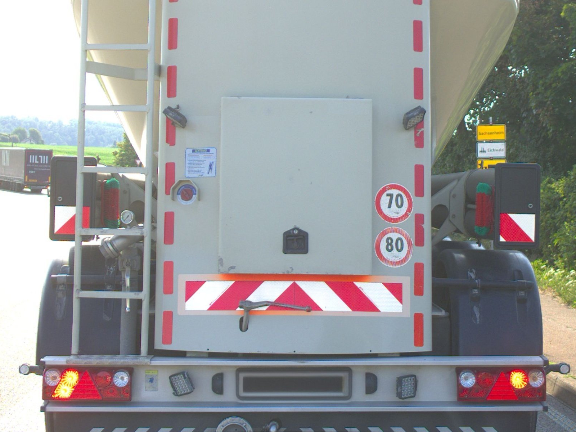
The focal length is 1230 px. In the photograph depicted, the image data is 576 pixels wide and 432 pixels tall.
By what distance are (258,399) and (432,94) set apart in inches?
67.0

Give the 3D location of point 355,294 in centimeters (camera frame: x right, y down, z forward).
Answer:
(32, 37, 586)

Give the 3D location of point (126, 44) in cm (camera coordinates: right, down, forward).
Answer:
(-87, -91, 662)

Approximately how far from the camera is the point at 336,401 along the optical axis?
5871 millimetres

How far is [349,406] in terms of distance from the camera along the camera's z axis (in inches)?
235

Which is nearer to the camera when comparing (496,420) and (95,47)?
(496,420)

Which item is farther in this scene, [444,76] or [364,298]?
[444,76]

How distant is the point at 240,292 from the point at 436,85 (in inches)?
56.6

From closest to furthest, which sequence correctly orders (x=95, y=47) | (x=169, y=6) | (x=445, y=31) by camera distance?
1. (x=169, y=6)
2. (x=445, y=31)
3. (x=95, y=47)

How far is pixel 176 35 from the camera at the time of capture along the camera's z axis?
6136 mm

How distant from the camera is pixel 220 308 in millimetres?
5844

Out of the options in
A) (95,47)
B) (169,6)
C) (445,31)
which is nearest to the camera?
(169,6)

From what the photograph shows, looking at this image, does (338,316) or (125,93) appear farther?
(125,93)

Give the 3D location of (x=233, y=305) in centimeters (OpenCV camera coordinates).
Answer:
(-26, 42, 587)

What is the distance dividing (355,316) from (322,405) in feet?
1.59

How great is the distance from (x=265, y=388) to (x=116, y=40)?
2.10 metres

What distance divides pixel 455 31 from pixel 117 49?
5.95 ft

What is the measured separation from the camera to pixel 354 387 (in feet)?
19.4

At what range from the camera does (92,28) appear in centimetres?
647

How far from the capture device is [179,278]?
5950 mm

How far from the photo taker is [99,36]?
6.67 m

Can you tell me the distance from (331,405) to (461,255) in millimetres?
2034

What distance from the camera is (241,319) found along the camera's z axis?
19.3 feet
